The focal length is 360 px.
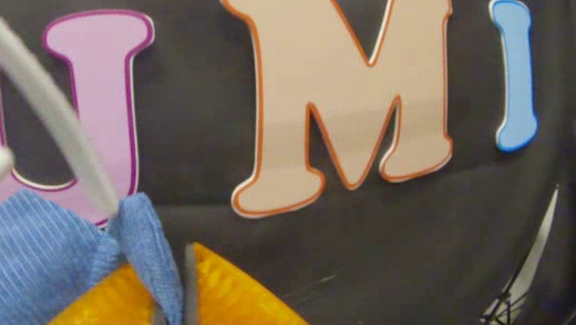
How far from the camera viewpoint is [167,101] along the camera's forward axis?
1.098 feet

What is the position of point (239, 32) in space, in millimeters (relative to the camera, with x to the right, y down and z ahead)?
(-46, -153, 347)

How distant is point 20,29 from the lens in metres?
0.266

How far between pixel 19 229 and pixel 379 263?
44.6cm

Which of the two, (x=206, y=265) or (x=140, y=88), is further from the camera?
(x=140, y=88)

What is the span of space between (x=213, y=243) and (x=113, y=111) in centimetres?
19.5

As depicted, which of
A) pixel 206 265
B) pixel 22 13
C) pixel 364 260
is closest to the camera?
pixel 206 265

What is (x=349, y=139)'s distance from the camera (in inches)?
16.50

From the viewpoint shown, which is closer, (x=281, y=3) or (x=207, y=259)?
(x=207, y=259)

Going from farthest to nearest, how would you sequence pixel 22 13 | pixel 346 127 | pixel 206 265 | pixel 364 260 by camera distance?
pixel 364 260, pixel 346 127, pixel 22 13, pixel 206 265

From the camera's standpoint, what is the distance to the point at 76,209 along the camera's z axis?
1.065 ft

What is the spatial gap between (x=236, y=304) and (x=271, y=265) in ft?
1.039

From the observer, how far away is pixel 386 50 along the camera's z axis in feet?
1.370

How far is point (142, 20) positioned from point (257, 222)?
0.276 m

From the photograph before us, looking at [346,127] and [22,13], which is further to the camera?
[346,127]

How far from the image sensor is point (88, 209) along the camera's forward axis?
329 mm

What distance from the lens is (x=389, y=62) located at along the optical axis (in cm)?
42.3

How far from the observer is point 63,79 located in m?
0.295

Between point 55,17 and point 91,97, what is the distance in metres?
0.108

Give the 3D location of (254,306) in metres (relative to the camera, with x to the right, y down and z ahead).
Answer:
(-0.007, 0.053, 0.107)

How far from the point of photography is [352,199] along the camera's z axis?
17.33 inches

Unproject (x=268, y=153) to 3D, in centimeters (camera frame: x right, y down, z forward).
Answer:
(-2.1, -1.1, 38.3)

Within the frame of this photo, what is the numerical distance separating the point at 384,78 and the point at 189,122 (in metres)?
0.246
